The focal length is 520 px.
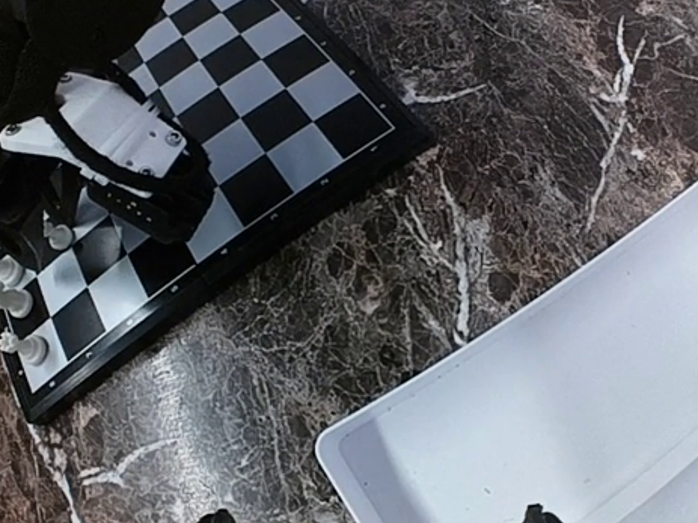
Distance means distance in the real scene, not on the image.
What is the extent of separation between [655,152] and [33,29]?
0.301m

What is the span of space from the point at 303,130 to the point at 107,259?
0.437ft

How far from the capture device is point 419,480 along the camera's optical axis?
22.5 centimetres

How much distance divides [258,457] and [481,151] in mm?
201

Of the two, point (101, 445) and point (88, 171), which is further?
point (101, 445)

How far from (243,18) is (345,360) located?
0.767 feet

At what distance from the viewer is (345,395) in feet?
0.807

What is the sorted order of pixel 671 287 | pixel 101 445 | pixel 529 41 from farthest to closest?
pixel 529 41
pixel 101 445
pixel 671 287

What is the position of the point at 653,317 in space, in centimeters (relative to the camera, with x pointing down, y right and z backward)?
(2.7, 15.4, -23.0)

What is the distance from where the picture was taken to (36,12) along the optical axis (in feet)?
0.343

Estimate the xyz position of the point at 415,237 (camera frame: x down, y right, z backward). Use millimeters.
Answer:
(-13, 34, -267)

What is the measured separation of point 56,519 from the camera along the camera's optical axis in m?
0.246

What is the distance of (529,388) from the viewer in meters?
0.231

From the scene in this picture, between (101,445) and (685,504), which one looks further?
(101,445)

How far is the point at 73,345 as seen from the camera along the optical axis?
10.27 inches

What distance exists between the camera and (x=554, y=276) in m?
0.248

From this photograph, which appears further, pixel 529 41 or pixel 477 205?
pixel 529 41

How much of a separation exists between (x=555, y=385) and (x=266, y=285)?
15.6 cm

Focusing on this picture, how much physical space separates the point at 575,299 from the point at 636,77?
157 millimetres

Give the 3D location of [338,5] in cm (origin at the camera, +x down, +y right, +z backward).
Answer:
(-17.9, -0.9, -33.1)

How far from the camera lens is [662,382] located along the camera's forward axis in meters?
0.219

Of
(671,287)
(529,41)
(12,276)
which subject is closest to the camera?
(671,287)

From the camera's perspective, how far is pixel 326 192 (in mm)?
265
